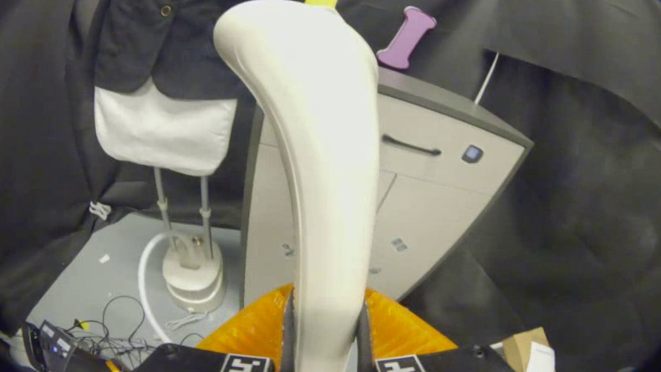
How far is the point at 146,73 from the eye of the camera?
0.37 m

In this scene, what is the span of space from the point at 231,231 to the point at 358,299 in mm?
1311

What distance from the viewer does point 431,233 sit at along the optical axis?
62.1 centimetres

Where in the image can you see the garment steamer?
(312, 166)

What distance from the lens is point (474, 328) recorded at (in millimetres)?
872

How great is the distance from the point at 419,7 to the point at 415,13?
34 mm

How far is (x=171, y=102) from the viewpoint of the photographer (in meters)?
0.42

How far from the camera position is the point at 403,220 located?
0.58 metres

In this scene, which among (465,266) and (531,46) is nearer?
(531,46)

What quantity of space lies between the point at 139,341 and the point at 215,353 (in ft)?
3.80

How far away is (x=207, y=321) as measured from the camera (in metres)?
0.86

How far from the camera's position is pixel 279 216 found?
0.56 m

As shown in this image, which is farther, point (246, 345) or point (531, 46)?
point (531, 46)

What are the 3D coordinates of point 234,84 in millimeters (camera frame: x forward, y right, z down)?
(433, -175, -211)

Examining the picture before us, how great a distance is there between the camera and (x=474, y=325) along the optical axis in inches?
34.48

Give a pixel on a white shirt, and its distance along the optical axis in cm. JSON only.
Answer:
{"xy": [165, 125], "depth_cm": 43.8}

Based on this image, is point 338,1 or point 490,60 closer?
point 338,1

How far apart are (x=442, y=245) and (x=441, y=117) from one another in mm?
414

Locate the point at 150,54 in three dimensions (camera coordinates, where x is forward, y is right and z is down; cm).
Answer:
(35.7, -33.8, -27.8)
